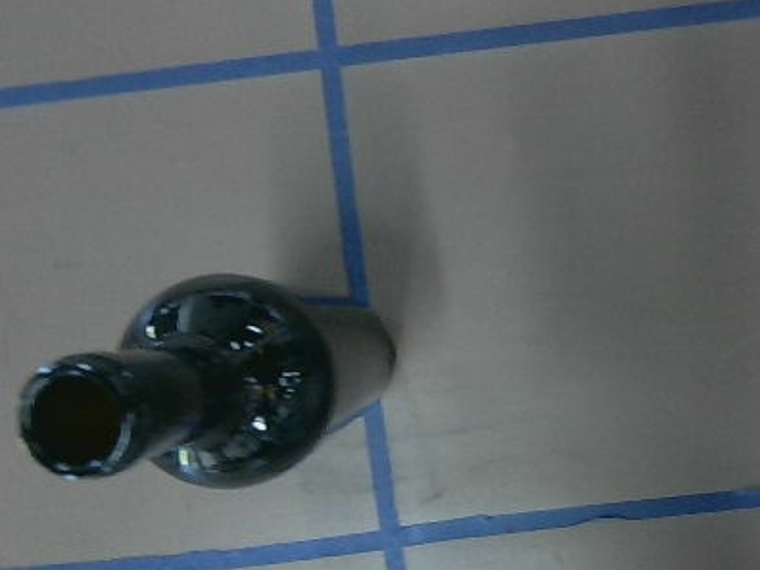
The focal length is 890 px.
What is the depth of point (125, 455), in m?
0.199
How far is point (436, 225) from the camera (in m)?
0.442
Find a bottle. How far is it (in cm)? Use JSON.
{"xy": [227, 379], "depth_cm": 25.4}
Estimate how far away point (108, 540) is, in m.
0.453
